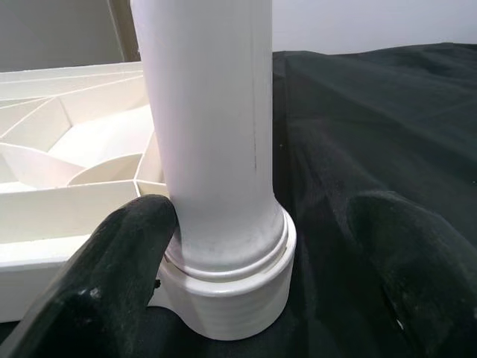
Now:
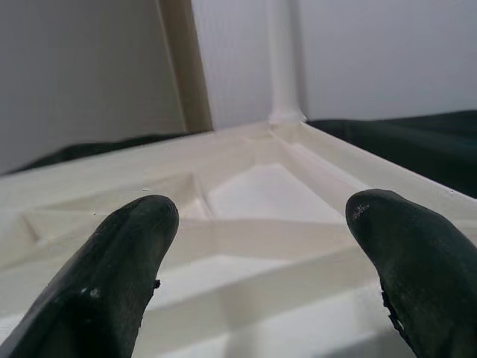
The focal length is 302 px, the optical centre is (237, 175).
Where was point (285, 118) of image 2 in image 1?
hidden
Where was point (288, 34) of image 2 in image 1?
out of view
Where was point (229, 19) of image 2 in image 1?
out of view
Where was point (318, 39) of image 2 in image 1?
out of view
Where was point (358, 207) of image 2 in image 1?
on the gripper
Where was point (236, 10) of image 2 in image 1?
out of view
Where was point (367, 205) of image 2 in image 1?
on the gripper
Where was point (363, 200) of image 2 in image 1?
on the gripper
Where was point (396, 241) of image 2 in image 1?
on the gripper
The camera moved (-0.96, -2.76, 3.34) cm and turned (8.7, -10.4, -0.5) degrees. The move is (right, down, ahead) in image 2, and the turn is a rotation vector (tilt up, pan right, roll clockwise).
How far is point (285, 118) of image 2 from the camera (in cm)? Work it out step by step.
In image 1: hidden, so can't triangulate
Depth by eye ≈ 42.4 cm
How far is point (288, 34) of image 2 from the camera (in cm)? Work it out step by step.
In image 1: out of view, so can't triangulate
Depth by eye ≈ 41.0 cm
